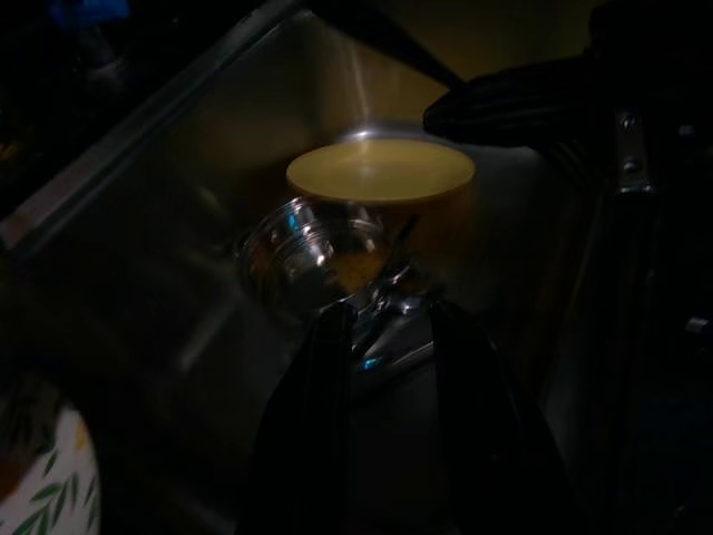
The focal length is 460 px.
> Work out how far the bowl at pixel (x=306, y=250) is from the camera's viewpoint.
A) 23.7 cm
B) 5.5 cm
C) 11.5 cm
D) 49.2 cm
D
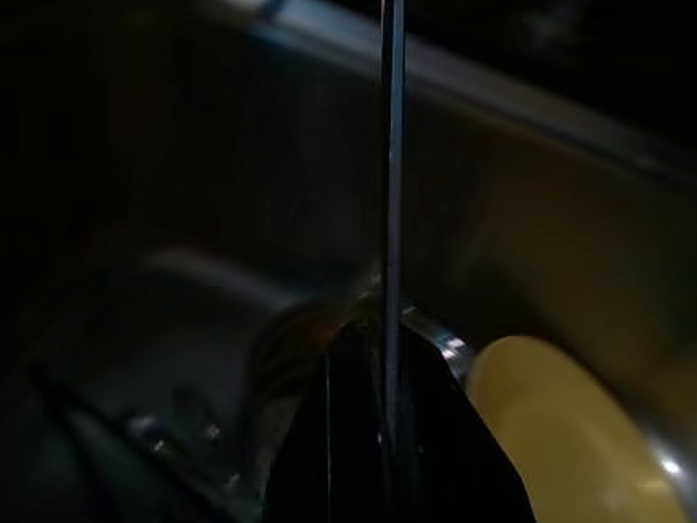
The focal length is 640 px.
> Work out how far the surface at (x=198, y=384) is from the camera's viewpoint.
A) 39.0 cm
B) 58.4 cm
A
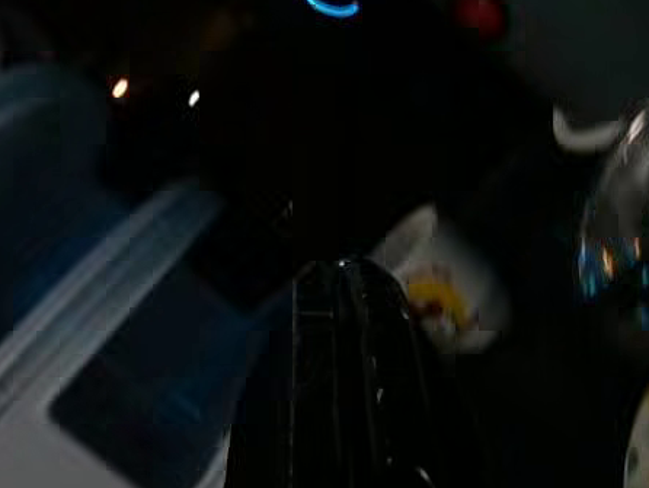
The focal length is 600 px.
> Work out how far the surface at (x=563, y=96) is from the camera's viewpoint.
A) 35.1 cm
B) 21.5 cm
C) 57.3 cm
A
